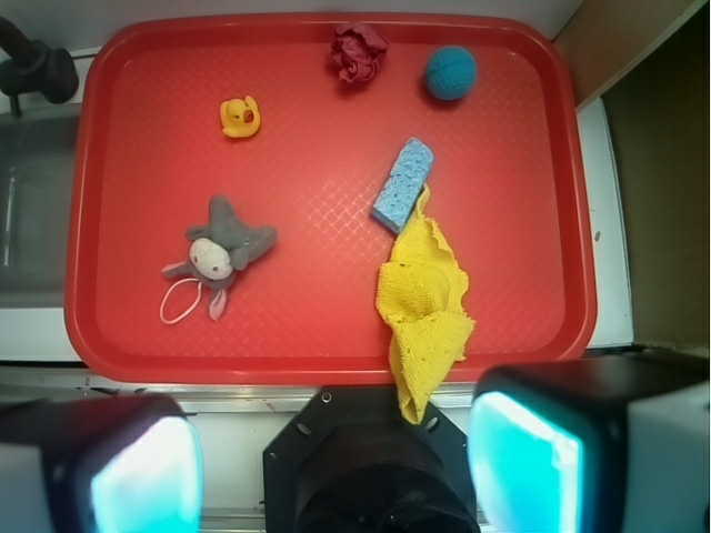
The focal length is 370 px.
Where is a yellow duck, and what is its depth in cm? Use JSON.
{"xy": [241, 116], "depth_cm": 30.3}
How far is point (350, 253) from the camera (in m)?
0.30
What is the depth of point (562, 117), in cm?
31.3
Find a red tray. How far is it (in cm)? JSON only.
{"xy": [311, 321], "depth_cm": 30.1}
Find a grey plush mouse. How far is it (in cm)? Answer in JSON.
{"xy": [218, 251], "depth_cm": 27.1}
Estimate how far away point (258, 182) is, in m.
0.31
